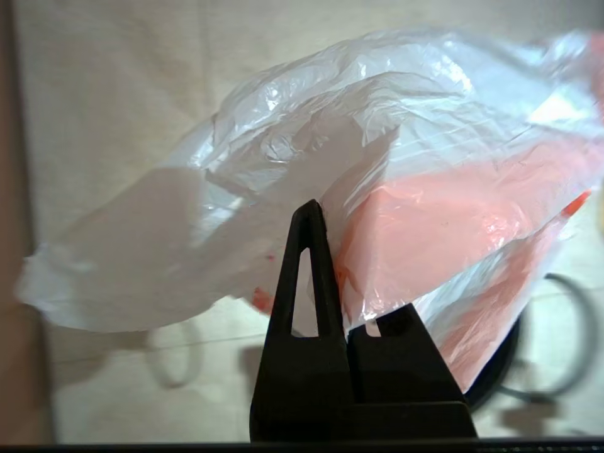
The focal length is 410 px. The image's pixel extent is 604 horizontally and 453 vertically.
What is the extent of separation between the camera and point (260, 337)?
73.9 cm

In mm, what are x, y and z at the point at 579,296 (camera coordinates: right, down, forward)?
(517, 130, 777)

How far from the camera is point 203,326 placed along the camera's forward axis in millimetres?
716

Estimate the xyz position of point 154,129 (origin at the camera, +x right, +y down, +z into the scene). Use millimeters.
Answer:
(-251, -164, 693)

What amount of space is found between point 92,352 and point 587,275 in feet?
2.962

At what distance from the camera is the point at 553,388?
0.765m

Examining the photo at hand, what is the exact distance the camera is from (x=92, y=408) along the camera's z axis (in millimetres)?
677

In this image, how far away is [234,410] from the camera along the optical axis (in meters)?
0.726

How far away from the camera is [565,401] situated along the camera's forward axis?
0.767 metres

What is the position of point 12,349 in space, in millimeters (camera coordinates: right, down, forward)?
(-405, 172, 557)

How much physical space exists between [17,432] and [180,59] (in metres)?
0.620

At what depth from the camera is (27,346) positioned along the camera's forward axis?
1.965 ft

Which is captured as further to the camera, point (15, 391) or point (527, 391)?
point (527, 391)

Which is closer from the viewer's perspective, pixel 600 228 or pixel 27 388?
pixel 27 388

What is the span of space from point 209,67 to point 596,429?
0.965 meters

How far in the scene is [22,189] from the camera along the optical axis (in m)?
0.634

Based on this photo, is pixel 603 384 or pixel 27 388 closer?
pixel 27 388

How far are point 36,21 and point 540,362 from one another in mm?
1053

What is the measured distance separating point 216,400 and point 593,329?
2.315 feet

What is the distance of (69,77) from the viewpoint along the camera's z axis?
26.22 inches

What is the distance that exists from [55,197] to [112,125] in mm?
152
